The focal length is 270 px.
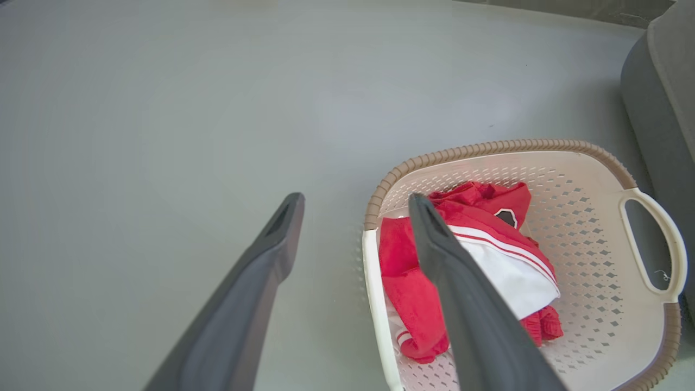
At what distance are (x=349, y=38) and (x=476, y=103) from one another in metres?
0.208

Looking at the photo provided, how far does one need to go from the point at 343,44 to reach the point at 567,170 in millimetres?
318

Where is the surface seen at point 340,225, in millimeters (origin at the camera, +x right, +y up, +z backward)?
(-7, -49, -328)

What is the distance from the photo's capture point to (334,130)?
0.358 metres

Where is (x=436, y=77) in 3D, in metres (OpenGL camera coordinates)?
(0.134, 0.159, -0.388)

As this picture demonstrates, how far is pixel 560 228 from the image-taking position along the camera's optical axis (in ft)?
0.969

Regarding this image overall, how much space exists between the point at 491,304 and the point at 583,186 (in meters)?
0.297

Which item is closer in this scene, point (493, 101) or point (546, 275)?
point (546, 275)

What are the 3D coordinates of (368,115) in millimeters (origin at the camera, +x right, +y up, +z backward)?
(31, 97, -366)

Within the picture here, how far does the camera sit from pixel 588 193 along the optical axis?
0.866 ft

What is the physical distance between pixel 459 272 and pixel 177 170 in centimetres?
34.9

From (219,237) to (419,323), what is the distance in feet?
0.793

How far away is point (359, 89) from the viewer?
14.62 inches

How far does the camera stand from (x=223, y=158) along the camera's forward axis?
0.336 metres

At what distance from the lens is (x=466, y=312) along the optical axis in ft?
0.202

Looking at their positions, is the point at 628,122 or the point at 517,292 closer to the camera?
the point at 517,292

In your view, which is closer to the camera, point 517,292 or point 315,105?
point 517,292

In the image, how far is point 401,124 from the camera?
0.368 m

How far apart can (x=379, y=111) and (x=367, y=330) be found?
0.279 metres

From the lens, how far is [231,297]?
0.219ft

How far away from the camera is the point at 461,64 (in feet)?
1.307
